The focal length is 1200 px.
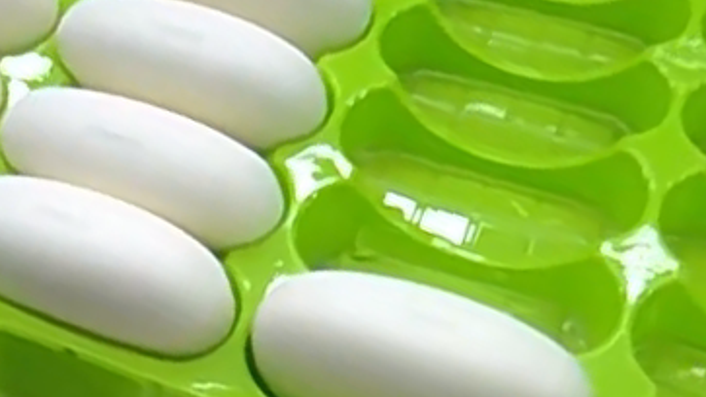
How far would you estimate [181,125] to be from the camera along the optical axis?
26.7 cm

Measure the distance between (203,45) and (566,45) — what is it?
0.120m

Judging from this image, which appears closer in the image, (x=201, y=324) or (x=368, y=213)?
(x=201, y=324)

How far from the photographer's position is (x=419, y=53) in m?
0.314

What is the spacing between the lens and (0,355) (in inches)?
9.91

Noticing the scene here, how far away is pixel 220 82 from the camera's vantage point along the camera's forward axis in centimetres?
27.6

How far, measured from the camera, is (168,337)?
0.249 m

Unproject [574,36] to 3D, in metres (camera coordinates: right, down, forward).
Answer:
(0.062, -0.046, 0.346)

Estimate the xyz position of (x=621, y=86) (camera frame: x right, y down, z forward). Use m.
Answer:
(0.067, -0.028, 0.313)

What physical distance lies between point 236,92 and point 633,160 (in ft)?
0.309

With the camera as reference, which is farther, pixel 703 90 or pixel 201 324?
pixel 703 90

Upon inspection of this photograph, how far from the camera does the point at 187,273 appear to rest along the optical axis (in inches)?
9.79

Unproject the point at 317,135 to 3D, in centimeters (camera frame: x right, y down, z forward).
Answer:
(-0.9, -1.5, 29.3)

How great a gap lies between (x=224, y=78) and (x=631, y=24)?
12.5 cm

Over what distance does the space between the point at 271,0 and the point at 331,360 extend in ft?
0.333

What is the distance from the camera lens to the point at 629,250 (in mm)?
274

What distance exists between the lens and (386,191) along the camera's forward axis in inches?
12.27

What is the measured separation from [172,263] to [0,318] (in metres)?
0.041

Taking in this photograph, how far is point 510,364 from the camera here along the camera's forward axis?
0.246 meters

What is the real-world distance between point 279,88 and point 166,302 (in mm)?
65

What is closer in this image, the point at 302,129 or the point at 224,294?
the point at 224,294
